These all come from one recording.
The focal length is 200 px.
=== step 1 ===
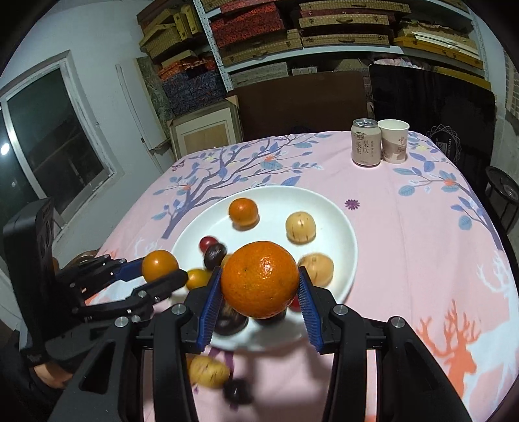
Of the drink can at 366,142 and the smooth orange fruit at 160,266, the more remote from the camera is the drink can.
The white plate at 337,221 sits 256 mm from the camera.
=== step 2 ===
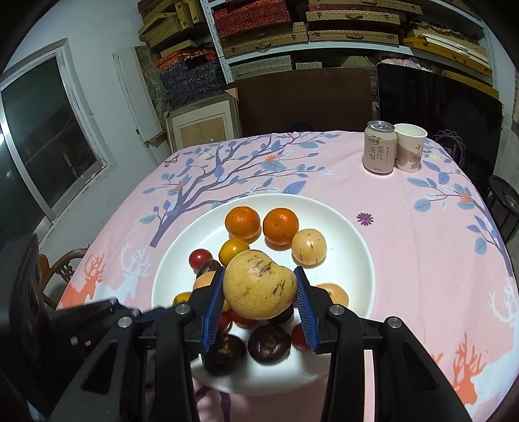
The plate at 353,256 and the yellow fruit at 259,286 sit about 150 mm from each other.
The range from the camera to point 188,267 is 260 mm.
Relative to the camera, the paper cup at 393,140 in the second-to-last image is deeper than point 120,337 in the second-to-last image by 263 mm.
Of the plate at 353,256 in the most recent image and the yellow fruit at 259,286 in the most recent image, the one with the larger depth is the plate.
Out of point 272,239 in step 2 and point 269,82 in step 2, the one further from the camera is point 269,82 in step 2.
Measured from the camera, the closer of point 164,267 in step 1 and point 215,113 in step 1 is point 164,267 in step 1.
